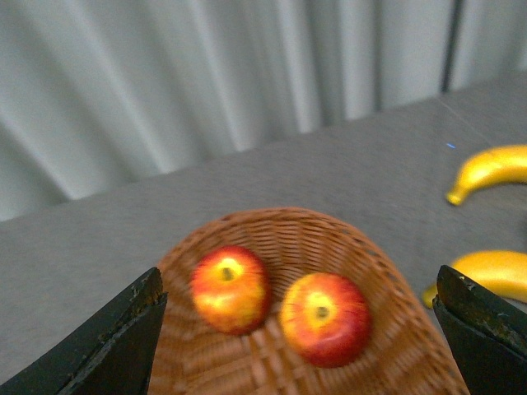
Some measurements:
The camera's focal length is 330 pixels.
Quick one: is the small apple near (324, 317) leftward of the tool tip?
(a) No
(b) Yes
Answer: a
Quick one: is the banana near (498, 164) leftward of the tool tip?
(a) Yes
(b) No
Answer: b
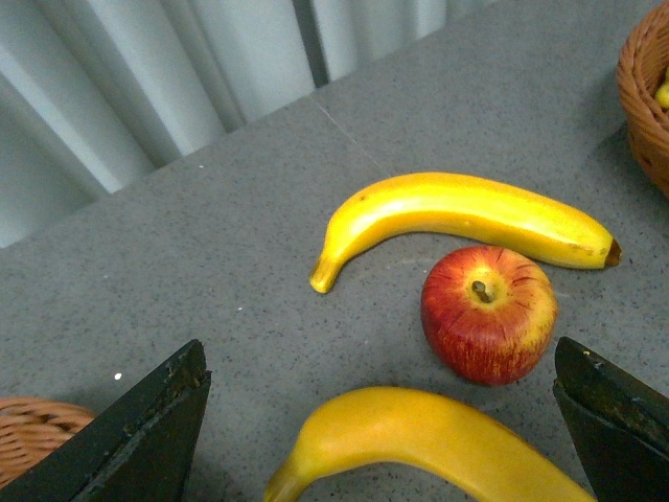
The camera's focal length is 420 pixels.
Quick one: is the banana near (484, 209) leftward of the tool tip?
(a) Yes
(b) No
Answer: b
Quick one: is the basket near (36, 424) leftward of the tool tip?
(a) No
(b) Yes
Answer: b
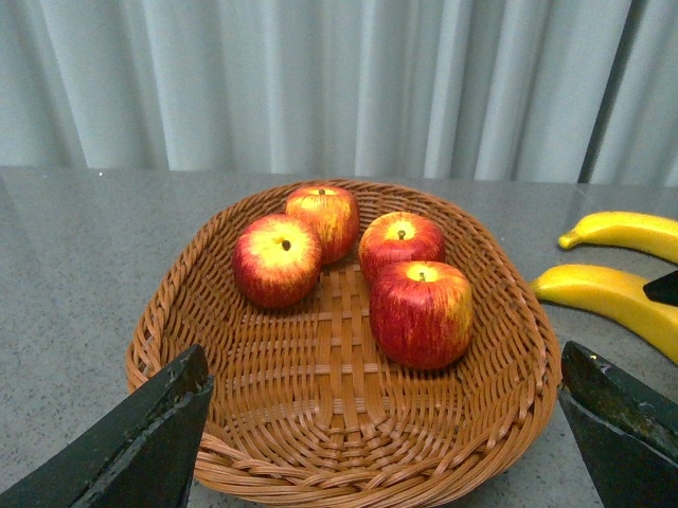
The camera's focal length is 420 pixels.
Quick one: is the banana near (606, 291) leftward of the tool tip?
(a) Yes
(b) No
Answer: b
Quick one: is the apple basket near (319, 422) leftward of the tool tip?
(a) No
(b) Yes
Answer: b
